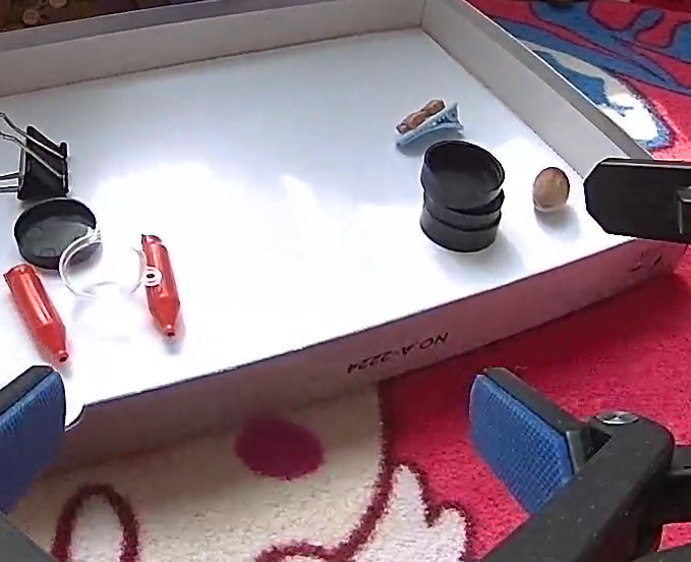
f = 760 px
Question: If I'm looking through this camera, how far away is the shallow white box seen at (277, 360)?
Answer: Approximately 21.7 cm.

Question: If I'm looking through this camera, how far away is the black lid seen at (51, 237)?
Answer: Approximately 27.3 cm.

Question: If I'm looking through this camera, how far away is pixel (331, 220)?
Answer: Approximately 31.0 cm.

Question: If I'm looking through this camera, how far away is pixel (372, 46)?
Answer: Approximately 41.6 cm.

